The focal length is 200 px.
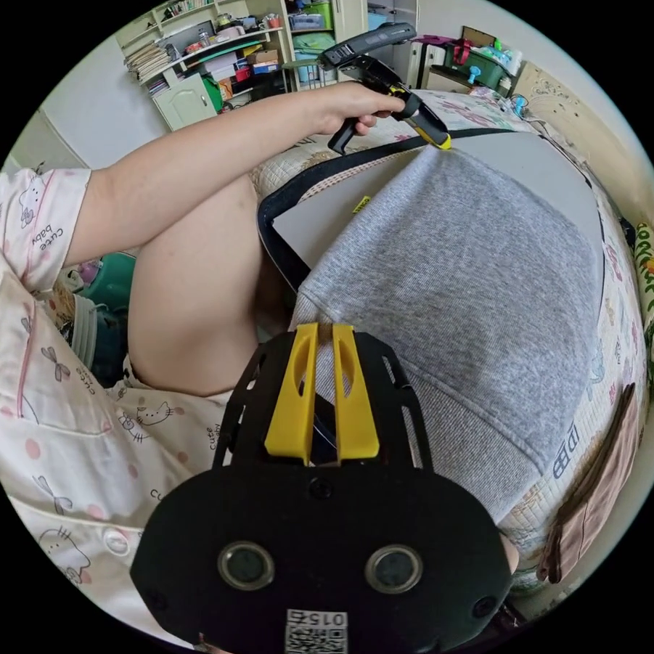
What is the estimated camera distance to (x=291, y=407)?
7.2 cm

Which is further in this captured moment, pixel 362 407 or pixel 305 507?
pixel 362 407

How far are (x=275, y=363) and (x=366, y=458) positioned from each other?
0.181 ft

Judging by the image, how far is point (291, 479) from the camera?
0.045 metres

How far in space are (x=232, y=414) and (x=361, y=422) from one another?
47 mm

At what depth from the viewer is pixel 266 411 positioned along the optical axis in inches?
2.74

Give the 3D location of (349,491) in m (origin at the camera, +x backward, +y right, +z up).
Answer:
(-0.043, 0.006, -0.042)

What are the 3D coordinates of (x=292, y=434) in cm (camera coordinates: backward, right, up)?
(-6.3, -1.2, -3.6)

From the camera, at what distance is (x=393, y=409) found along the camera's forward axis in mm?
71

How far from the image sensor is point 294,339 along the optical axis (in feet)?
0.344

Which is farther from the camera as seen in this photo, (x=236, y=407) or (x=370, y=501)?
(x=236, y=407)

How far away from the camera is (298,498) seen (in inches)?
1.62

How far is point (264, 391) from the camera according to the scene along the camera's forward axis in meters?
0.077

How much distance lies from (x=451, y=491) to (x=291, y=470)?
0.151 feet

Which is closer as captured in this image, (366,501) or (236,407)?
(366,501)

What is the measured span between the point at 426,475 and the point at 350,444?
26 millimetres

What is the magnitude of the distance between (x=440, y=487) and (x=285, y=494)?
4.2 centimetres

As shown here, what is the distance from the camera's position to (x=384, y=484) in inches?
1.73

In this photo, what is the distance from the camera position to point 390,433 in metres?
0.063

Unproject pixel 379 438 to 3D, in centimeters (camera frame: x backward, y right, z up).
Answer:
(-6.2, 1.8, -3.7)

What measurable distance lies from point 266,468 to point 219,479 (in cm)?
1.4
